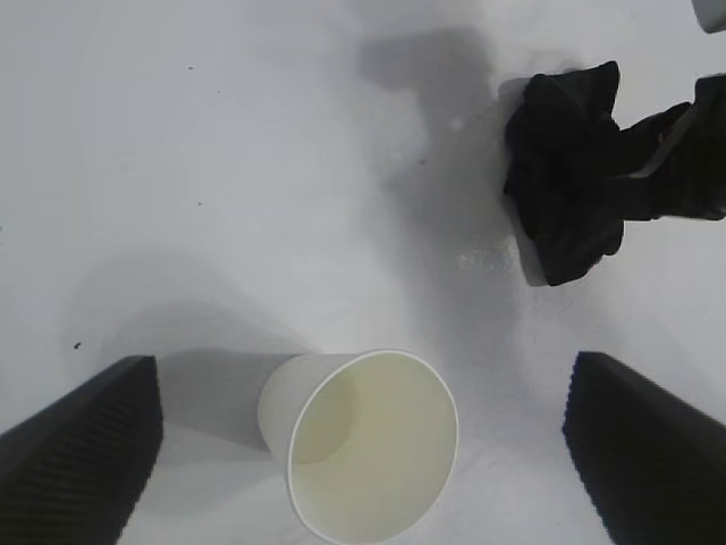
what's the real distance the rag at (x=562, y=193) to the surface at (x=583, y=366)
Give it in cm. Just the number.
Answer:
22.4
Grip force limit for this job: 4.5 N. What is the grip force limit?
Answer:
The grip force limit is 4.5 N.
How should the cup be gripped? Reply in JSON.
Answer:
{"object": "cup", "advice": "grip the sides gently so it isn't crushed or tipped"}
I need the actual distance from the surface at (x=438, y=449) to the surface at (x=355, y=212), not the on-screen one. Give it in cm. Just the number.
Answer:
12.1
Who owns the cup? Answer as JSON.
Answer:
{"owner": null, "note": "can't tell from the photo"}
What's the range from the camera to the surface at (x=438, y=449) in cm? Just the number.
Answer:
23.6
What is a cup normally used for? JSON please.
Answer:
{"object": "cup", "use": "holding drinks"}
